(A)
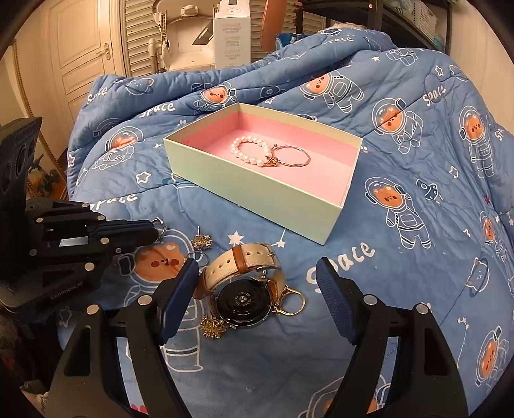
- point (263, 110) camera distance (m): 0.272
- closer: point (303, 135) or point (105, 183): point (105, 183)
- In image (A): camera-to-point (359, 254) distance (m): 0.160
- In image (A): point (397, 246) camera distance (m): 0.162
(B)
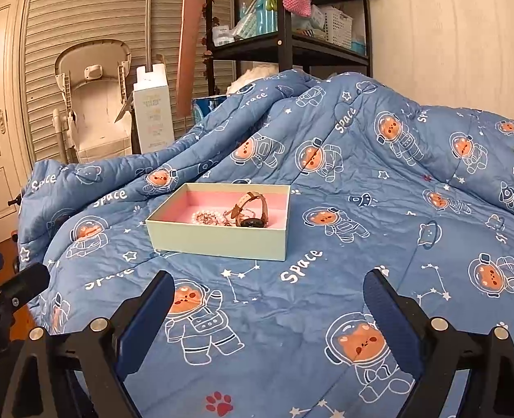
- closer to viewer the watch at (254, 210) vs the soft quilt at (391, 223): soft quilt
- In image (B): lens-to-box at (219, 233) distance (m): 0.321
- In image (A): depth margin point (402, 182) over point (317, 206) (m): 0.094
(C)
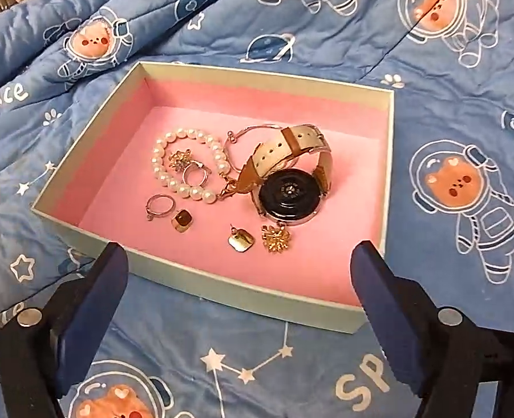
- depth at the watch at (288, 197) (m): 0.225
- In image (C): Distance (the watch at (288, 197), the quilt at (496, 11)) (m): 0.258
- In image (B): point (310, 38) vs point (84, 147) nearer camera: point (310, 38)
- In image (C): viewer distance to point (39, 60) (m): 0.280
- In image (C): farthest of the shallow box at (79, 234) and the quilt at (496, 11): quilt
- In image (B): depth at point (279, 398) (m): 0.157
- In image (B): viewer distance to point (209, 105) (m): 0.715
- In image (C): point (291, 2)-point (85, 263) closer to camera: point (85, 263)
